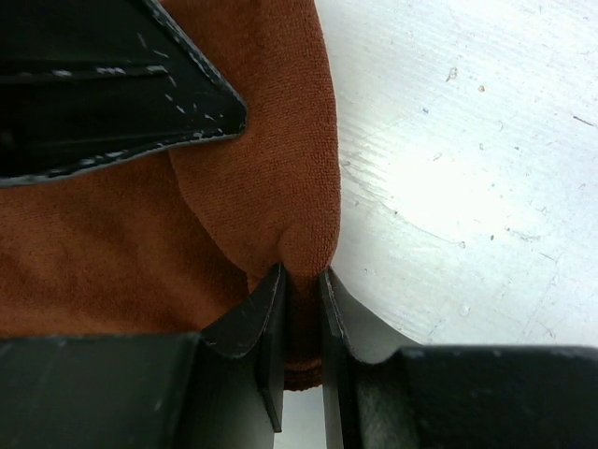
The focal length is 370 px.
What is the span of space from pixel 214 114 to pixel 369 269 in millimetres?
96

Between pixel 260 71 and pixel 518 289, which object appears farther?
pixel 518 289

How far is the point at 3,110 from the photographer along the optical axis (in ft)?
0.280

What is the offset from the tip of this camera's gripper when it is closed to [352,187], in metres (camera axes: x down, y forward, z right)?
(-0.038, 0.021, 0.023)

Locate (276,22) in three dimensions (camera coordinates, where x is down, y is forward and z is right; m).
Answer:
(-0.077, 0.136, -0.011)

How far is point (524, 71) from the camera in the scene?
0.541 ft

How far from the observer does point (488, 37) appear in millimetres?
165

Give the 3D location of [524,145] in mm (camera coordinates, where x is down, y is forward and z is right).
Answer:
(-39, 167, 100)

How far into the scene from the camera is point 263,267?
0.144 m

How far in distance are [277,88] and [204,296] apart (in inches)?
3.64

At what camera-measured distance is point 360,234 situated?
0.563 ft

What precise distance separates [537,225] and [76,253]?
21.2 centimetres

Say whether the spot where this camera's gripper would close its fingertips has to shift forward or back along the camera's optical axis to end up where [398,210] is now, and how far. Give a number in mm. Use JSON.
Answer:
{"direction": "forward", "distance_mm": 21}

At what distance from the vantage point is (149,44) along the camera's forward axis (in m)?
0.102

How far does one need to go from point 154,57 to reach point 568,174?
0.177 m

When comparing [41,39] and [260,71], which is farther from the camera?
[260,71]

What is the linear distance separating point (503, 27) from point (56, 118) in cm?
18.0

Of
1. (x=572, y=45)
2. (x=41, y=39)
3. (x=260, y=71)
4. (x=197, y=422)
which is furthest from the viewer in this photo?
(x=572, y=45)

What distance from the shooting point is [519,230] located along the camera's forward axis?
169 mm

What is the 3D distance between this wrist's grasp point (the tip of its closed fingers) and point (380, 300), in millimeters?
46

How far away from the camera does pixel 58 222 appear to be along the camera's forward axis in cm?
16.5

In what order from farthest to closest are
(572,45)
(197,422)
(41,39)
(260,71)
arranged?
(572,45) → (260,71) → (41,39) → (197,422)

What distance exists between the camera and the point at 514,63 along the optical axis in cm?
16.5

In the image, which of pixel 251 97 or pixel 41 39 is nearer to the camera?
pixel 41 39

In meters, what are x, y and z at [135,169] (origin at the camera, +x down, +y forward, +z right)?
(-0.027, 0.161, -0.075)

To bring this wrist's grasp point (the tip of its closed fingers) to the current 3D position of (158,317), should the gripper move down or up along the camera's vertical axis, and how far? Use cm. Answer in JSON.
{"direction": "down", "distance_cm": 2.2}

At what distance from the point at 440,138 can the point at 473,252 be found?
0.054 metres
